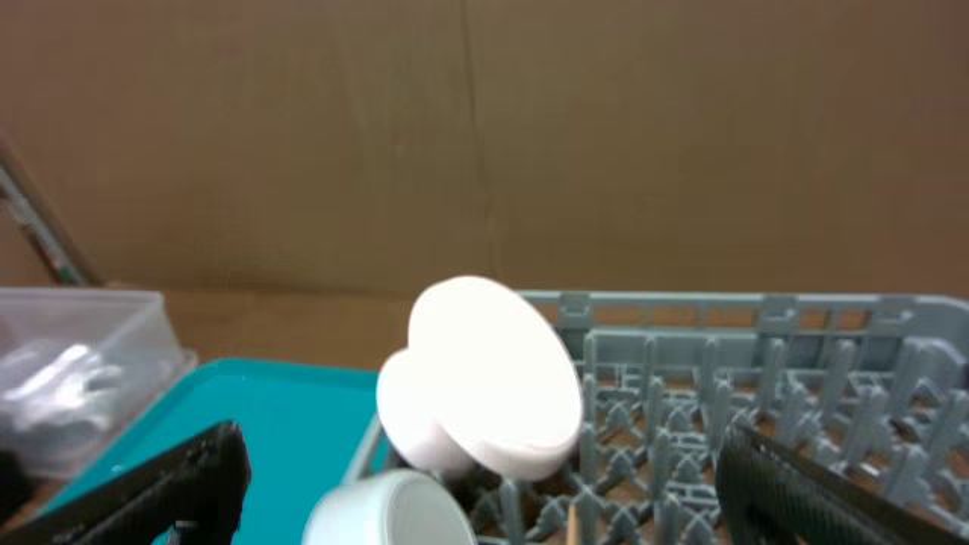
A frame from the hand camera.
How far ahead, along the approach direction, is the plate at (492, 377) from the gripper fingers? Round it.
Counting only the direction the gripper points, the plate at (492, 377) is ahead of the jaw tips by 24 cm.
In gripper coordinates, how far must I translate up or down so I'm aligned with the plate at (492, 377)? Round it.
The TCP, moving up or down in gripper coordinates to center on the plate at (492, 377), needs to go 16 cm down.
